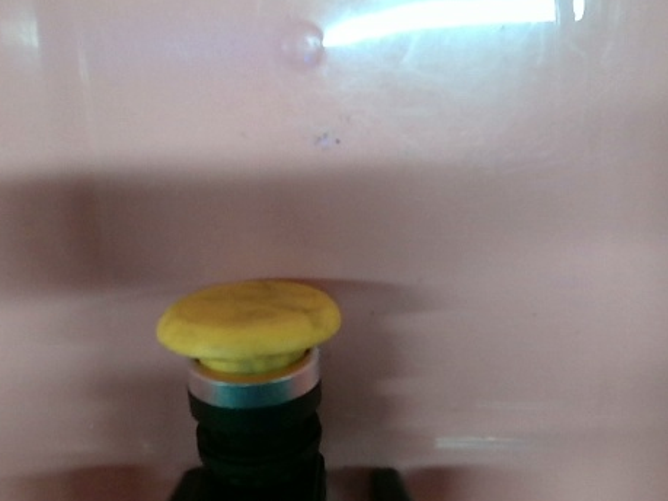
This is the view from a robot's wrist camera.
1. how much deeper in the frame is the surface at x=422, y=462 than the surface at x=655, y=79
In mm, please. A rough figure will do.
21 millimeters.
2. Report the depth value at the surface at x=633, y=392. In mm, please. A rough figure will do.
142 millimeters.
3. The surface at x=90, y=73 to the surface at x=633, y=392, how far in mm? A rough figure will do.
153 millimeters.
4. Estimate the distance from the camera to the surface at x=376, y=107. In mm, please. A rough figure will do.
130 millimeters.
5. What depth does the camera see the surface at x=242, y=117 at in mm? A rough figure will do.
131 millimeters.
6. How far is the surface at x=90, y=73 from where the picture was taken in mm? A rough figure will do.
129 millimeters.
7. Depth of the surface at x=658, y=453 from the viewer in mm? A rough figure will do.
146 millimeters.
